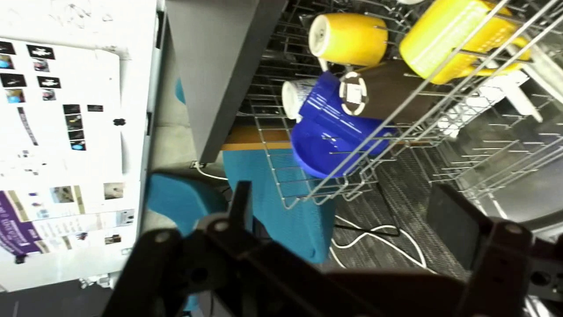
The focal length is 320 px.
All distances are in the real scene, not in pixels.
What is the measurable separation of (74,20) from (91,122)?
535 millimetres

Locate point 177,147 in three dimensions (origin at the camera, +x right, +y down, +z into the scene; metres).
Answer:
(-0.616, -0.065, 1.890)

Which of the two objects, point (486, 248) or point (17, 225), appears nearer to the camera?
point (486, 248)

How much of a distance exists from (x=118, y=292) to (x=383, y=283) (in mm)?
70

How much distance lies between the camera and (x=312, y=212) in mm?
1118

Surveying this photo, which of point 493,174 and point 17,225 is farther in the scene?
point 17,225

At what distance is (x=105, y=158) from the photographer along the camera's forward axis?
5.775 ft

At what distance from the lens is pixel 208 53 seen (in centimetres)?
61.2

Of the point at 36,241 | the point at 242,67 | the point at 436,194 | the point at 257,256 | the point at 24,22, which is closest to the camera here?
the point at 257,256

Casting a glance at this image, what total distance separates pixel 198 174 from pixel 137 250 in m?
2.103

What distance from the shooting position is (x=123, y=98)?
1.471 metres

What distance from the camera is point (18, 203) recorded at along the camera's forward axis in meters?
1.851

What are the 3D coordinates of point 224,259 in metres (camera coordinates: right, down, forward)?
(-0.019, 0.033, 0.107)

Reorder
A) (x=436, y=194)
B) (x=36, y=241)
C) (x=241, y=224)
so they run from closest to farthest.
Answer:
(x=241, y=224)
(x=436, y=194)
(x=36, y=241)

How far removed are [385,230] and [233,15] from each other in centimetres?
106.3

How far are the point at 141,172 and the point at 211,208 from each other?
0.476m

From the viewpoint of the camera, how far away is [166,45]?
4.298 feet

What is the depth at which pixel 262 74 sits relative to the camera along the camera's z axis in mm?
665

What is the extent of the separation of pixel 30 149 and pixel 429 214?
6.243ft

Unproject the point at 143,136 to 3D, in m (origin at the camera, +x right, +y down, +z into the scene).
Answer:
(-0.735, -0.119, 1.707)

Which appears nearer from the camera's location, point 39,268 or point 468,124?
point 468,124

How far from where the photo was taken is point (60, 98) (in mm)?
1383

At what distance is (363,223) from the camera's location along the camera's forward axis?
4.628ft
